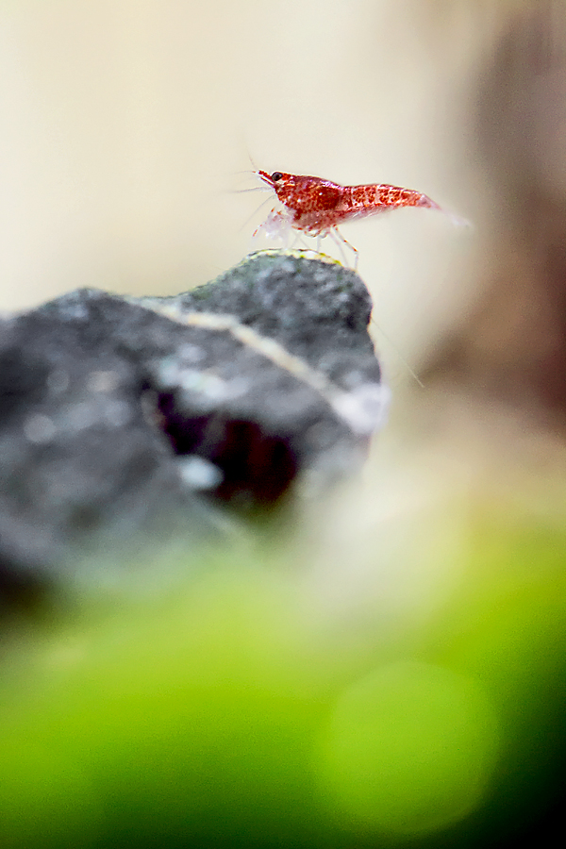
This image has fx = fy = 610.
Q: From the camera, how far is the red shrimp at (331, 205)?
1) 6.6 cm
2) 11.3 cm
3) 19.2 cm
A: 1)
